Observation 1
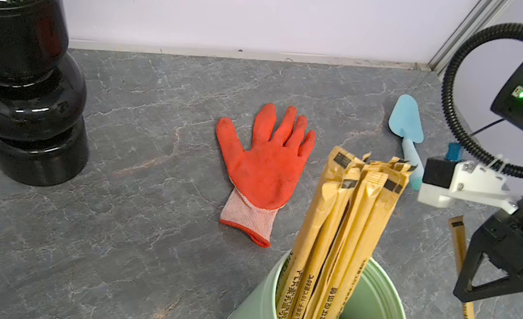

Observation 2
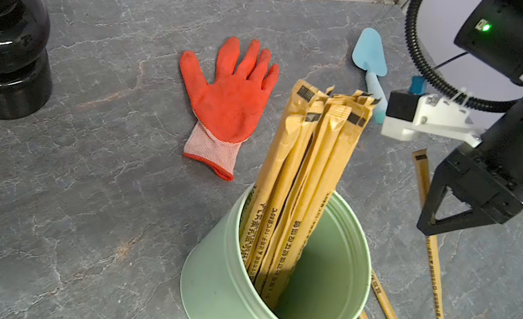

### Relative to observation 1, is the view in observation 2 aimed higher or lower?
Lower.

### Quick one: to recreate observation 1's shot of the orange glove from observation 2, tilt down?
No.

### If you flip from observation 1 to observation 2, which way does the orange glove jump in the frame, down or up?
Up.

